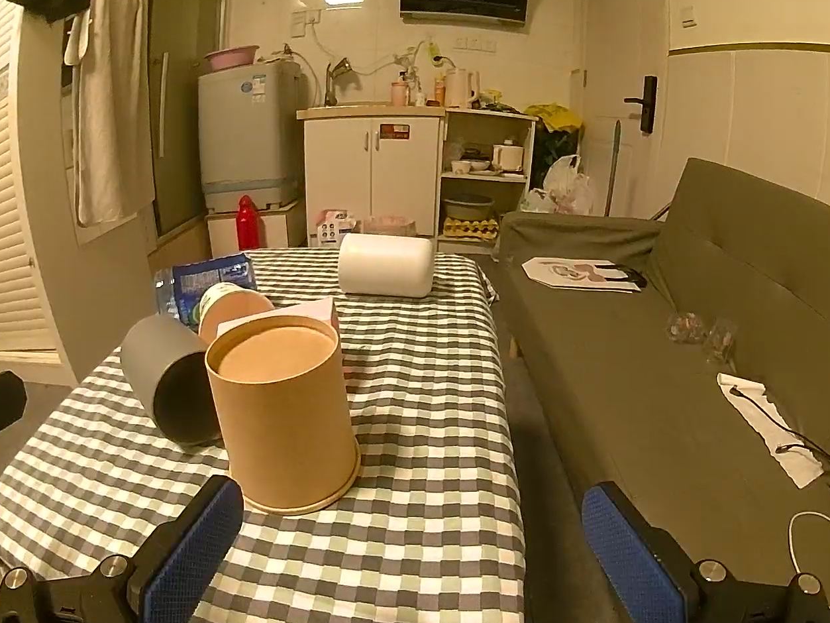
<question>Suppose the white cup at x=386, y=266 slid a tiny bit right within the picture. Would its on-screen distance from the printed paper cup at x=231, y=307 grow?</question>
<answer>Yes.</answer>
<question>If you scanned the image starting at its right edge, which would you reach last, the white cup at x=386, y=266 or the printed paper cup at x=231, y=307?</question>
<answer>The printed paper cup.</answer>
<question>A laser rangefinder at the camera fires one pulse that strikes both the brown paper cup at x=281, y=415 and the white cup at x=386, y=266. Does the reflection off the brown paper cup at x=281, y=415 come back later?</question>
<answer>No.</answer>
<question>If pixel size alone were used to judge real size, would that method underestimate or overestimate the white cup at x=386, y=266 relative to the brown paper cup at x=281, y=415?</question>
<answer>Underestimate.</answer>
